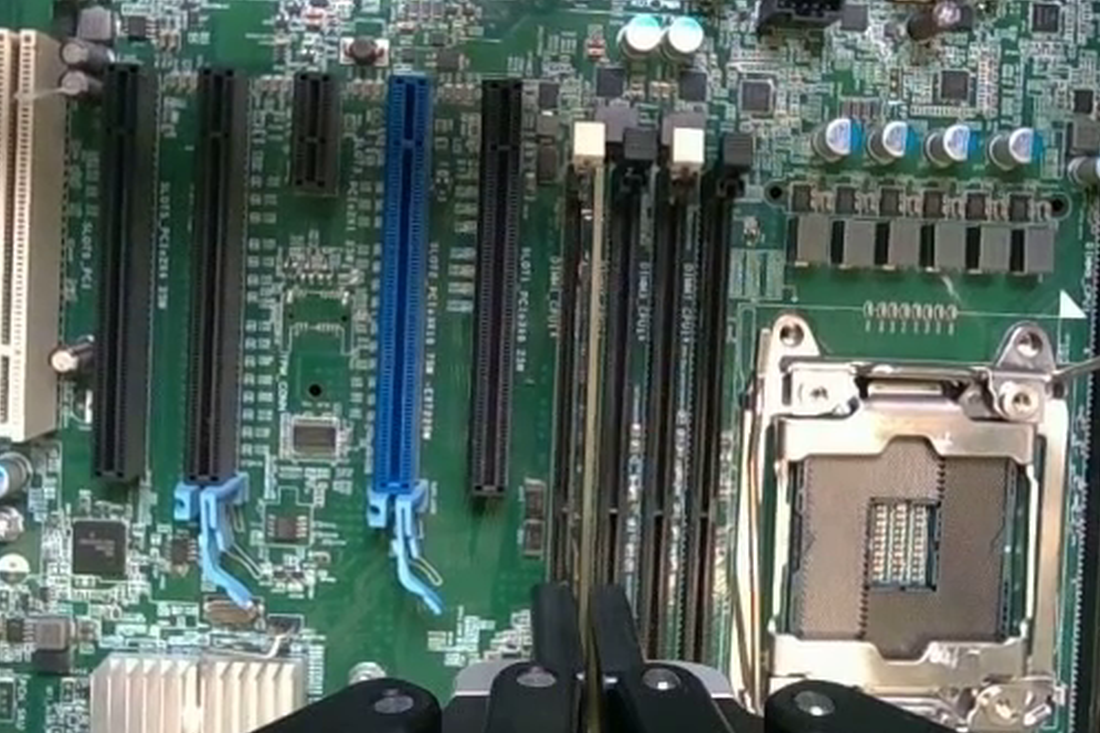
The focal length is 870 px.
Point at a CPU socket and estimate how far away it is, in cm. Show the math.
Pixel: (906, 482)
Edge pixels: (742, 530), (1064, 539)
Size in the image = sqrt((1064 - 742)^2 + (539 - 530)^2) = 322 px
True size: about 7.7 cm
Distance = focal length * true size / size in the image = 870 * 7.7 / 322 = 20.8 cm
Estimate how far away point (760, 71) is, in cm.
19.9
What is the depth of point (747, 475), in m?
0.196
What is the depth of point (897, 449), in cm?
19.9
